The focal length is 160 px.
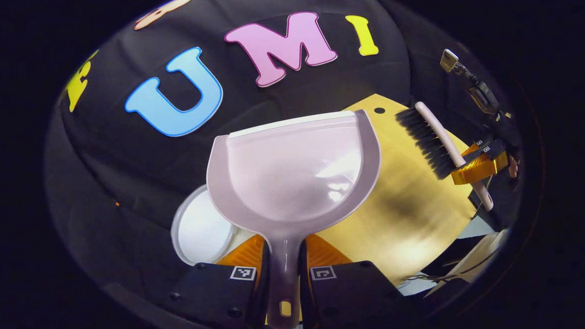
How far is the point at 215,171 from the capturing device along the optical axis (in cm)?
15.2

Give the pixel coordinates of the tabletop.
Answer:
(413,209)

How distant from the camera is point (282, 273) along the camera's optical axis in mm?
92

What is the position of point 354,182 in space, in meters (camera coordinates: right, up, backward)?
(0.059, -0.019, -0.144)

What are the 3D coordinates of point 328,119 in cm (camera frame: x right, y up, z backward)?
(3.8, 5.3, -15.8)

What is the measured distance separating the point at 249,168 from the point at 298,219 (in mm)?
76

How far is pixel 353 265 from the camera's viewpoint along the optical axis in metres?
0.069

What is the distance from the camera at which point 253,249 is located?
98 millimetres

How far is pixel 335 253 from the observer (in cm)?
9.2

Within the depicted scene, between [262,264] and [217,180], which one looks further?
[217,180]

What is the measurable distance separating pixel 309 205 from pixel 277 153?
6.6 centimetres

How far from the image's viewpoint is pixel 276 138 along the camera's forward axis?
162mm

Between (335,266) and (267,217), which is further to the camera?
(267,217)

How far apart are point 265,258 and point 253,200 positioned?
7.6 centimetres

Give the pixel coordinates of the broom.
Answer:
(433,139)

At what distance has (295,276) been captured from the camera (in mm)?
91

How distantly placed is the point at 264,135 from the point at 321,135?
0.058 m

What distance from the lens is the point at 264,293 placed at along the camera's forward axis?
0.182ft

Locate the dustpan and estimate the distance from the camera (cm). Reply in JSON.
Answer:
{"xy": [293, 172], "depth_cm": 15.6}

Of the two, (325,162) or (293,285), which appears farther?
(325,162)
